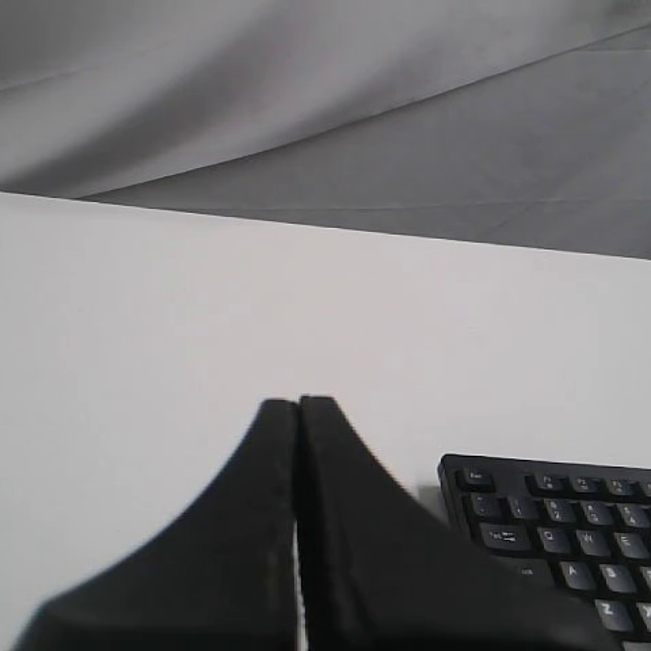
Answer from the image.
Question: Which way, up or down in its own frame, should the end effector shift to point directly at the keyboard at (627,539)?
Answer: down

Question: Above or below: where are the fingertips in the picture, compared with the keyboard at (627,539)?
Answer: above

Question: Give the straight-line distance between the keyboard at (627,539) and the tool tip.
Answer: 27.3 centimeters

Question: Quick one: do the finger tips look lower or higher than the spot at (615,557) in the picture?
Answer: higher

